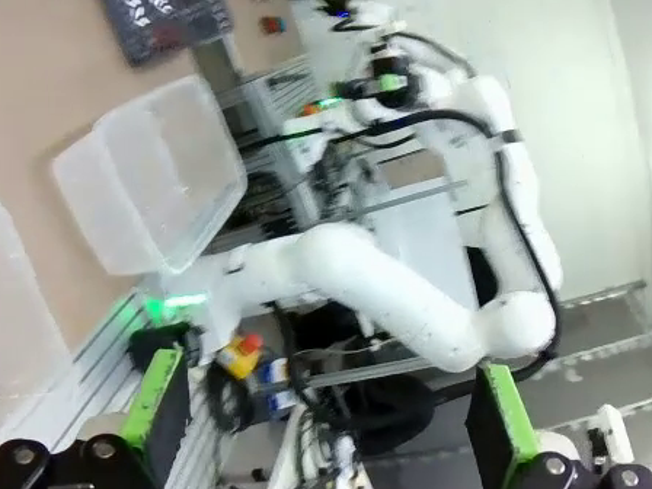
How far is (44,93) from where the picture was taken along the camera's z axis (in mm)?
583

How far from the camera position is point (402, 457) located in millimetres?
3201

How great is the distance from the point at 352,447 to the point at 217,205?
2.692 feet

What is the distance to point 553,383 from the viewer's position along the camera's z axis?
315.6cm

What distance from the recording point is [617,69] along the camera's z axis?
8.993 feet

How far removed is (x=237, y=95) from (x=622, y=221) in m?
2.68

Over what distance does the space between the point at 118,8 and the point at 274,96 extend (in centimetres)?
114.7

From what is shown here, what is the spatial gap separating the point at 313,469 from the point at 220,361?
350 millimetres

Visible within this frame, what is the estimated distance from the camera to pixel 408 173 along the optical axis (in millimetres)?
2212

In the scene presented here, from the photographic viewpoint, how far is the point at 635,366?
9.918 feet

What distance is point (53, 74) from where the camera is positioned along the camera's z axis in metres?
0.60

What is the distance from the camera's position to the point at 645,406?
8.966 ft

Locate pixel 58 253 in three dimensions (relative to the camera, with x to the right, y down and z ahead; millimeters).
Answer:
(-310, 12, 561)

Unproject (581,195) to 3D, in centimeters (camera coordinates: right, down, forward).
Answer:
(163.2, -30.5, 309.7)

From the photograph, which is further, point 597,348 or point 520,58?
point 597,348

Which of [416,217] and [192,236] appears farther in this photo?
[416,217]

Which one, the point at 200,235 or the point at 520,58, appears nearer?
the point at 200,235
